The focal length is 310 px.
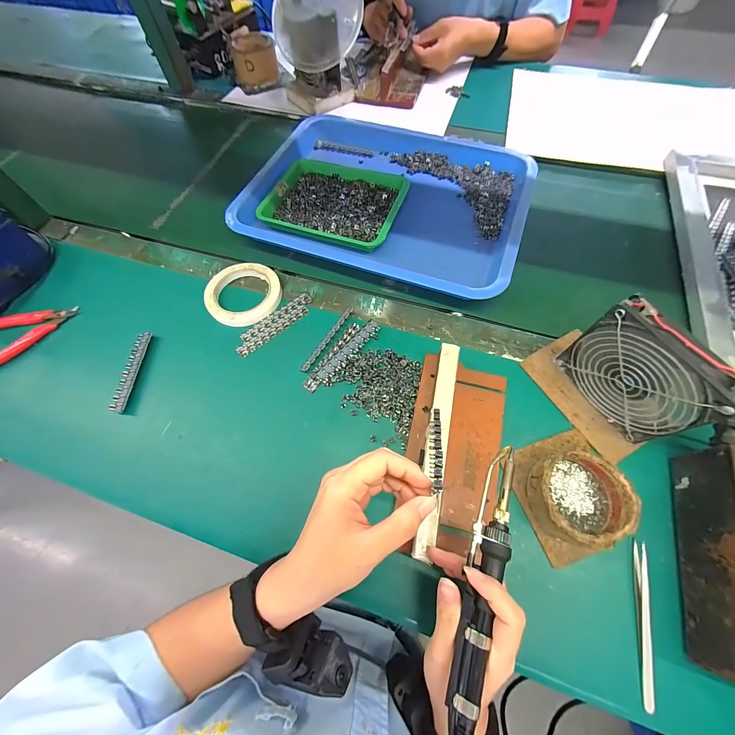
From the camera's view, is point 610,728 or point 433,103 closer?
point 433,103

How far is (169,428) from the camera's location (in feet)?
1.201

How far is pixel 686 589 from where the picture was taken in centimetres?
28.0

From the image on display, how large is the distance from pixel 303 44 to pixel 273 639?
0.906 metres

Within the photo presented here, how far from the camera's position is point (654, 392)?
0.942 feet

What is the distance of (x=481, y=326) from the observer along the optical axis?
1.376ft

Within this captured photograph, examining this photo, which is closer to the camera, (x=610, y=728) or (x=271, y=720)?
(x=271, y=720)

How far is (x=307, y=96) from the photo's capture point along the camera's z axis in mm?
667

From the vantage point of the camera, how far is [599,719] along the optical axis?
0.780 metres

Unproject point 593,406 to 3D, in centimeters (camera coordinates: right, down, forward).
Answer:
(26.1, 4.5, 35.8)

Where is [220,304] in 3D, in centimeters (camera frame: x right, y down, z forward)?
(-21.6, -9.2, 45.4)

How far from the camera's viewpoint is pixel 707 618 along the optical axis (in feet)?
0.843

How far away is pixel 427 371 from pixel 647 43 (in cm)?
133.5

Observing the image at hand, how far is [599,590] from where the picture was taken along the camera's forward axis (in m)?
0.291

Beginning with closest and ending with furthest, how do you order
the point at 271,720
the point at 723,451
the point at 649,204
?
the point at 271,720, the point at 723,451, the point at 649,204

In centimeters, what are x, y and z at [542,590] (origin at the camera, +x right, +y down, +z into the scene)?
(16.6, 21.2, 29.5)

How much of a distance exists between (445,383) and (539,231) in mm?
352

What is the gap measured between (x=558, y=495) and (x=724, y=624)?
13.3cm

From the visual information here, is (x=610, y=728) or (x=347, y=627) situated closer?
(x=347, y=627)

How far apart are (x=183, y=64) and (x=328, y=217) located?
0.576 meters

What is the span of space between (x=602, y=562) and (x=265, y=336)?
1.464ft

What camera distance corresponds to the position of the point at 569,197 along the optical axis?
0.531 meters

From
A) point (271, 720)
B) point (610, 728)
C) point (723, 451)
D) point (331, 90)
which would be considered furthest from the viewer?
point (610, 728)
